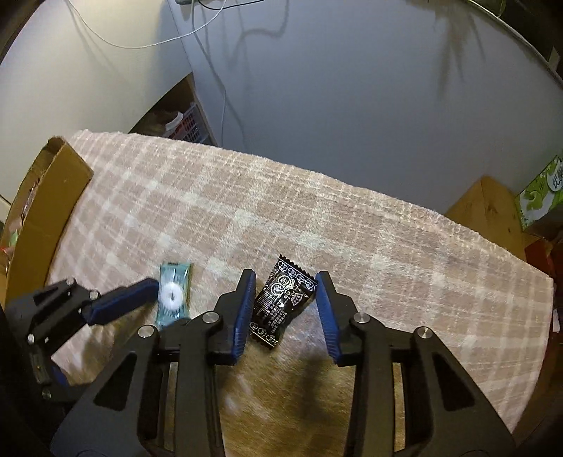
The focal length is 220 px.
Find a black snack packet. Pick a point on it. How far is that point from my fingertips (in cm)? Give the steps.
Where the fingertips would meet: pixel (284, 281), depth ≈ 12.9 cm
Black snack packet: pixel (288, 288), depth ≈ 11.9 cm
Forward = object depth - fingertip depth = 11.9 - 12.9 = -1.0 cm
Right of the fingertips ≈ 0.2 cm
Down from the fingertips ≈ 0.1 cm
Straight-line distance = √(forward² + right² + down²) = √((-1.0)² + 0.2² + 0.1²) = 1.0 cm
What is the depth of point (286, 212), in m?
0.148
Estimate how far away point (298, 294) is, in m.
0.119
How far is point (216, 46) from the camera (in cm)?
43.9
